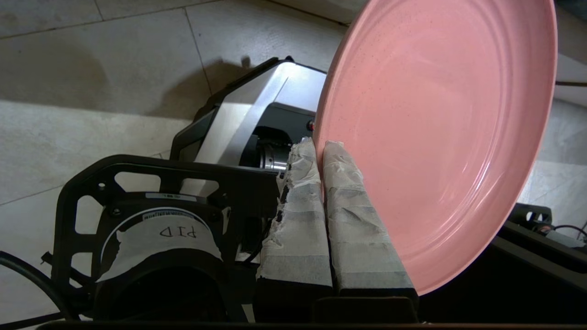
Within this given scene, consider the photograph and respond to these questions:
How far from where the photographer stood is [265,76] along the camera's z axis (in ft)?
2.015

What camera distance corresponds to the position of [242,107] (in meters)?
0.615

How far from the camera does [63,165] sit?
28.46 inches

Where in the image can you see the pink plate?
[440,137]

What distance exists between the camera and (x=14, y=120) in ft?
2.132

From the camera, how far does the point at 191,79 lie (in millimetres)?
781

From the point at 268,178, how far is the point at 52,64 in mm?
659

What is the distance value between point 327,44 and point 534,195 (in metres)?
1.680

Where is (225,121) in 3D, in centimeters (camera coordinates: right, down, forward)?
(-14.1, -9.8, 61.6)

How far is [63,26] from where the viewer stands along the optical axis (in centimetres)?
63.2

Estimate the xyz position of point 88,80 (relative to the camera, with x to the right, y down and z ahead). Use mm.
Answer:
(-477, -204, 684)

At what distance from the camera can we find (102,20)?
2.152 feet

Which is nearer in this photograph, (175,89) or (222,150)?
(222,150)

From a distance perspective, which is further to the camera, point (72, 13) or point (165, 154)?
point (165, 154)

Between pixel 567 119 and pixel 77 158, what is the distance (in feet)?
7.285

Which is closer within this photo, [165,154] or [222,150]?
[222,150]

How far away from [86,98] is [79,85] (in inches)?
1.18

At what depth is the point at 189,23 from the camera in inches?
28.75
